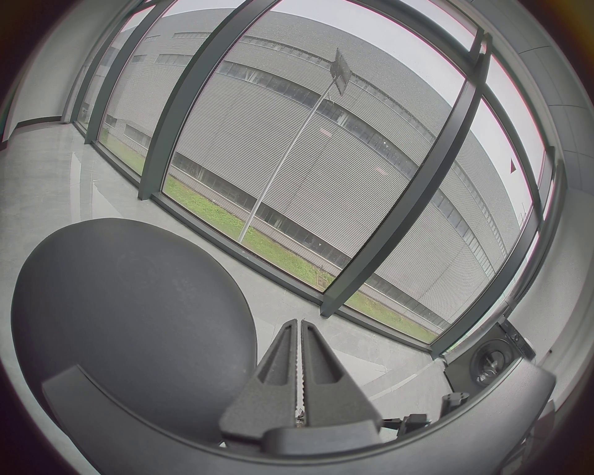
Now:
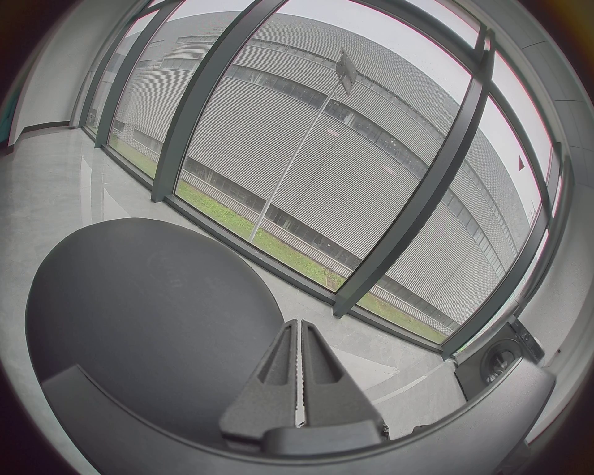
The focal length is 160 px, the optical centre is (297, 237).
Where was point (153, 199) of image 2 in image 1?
[140, 197]
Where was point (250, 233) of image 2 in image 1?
[240, 232]
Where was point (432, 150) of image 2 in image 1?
[422, 151]
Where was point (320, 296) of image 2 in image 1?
[307, 296]
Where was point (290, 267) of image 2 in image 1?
[280, 266]
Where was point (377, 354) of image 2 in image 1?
[366, 353]
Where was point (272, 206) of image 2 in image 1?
[263, 204]
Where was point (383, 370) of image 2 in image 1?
[373, 369]
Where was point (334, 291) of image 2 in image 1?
[322, 291]
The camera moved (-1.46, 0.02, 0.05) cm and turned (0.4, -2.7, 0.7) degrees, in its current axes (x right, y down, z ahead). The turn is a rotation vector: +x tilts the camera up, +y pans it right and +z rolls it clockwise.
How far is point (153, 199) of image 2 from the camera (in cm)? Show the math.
In image 1: (140, 197)
Lens distortion: too large to triangulate
Depth by eye ≈ 89.3 cm
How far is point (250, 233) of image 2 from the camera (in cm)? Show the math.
In image 1: (240, 232)
Lens distortion: small
With the camera's turn undone = (240, 232) rotated by (-0.4, 2.7, -0.7) degrees = (248, 234)
Disparity in x = 248 − 250 = -2 px, too small to triangulate
Depth by eye ≈ 103.5 cm
